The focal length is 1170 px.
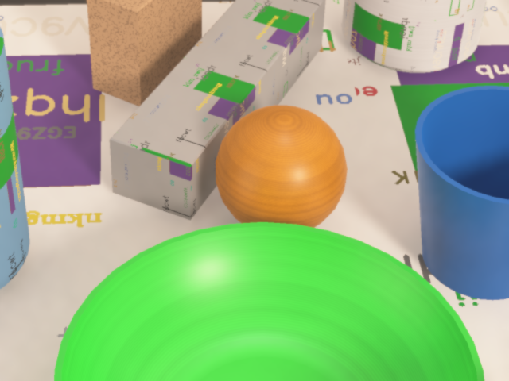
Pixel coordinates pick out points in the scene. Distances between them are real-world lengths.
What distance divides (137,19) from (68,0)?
185.4 cm

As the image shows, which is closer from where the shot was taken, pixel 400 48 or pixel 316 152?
pixel 316 152

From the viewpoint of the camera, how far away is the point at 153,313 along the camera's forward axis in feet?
1.753

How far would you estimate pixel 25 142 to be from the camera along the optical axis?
0.653 m

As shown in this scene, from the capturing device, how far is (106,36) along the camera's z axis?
0.658 metres

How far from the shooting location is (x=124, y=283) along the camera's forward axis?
0.527m

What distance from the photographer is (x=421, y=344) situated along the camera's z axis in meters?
0.521

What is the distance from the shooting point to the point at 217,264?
549mm

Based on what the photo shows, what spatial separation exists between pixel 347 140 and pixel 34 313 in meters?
0.209

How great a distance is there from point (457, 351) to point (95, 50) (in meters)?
0.286

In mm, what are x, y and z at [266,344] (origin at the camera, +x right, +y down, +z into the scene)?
(5, 72, 544)

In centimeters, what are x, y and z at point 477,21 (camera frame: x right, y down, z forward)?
(13.5, -10.2, 70.4)

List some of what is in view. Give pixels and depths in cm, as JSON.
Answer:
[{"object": "ball", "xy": [281, 167], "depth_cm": 55.8}]

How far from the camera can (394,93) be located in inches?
27.51

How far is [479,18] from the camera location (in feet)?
2.318

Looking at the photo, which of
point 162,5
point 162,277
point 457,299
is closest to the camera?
point 162,277

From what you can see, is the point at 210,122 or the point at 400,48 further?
the point at 400,48

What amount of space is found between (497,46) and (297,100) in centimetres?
14.2
